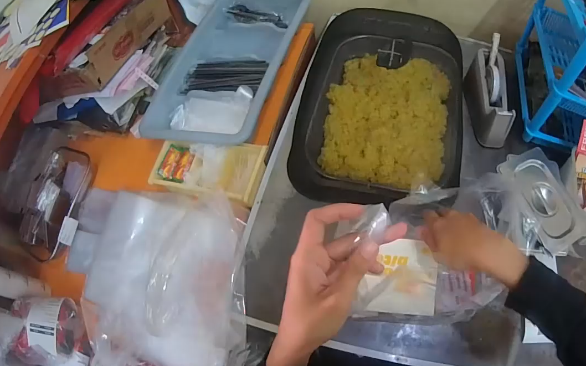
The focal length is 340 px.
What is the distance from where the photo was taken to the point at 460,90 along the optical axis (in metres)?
0.67

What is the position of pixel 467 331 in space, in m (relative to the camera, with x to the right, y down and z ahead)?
(0.291, 0.251, 0.486)

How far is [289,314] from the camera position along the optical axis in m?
0.27

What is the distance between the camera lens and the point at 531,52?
0.66m

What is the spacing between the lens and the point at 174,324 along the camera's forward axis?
0.57 metres

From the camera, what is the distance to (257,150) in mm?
642

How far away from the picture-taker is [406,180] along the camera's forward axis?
0.58 metres

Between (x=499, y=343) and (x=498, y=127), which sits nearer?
(x=499, y=343)

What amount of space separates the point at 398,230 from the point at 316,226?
7.3cm

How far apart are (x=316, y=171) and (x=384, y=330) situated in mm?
303

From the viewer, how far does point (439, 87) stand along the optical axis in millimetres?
661

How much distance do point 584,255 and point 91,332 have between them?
95.5 centimetres

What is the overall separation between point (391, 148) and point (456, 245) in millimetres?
280

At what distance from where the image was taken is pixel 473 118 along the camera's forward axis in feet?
2.11

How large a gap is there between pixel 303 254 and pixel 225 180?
1.417ft

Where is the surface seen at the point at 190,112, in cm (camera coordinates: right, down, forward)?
(-24.0, -16.5, 76.1)

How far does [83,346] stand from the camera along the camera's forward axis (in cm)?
56.9

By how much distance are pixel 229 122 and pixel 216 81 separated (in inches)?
5.16

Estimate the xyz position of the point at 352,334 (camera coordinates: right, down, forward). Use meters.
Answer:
(0.097, 0.260, 0.541)
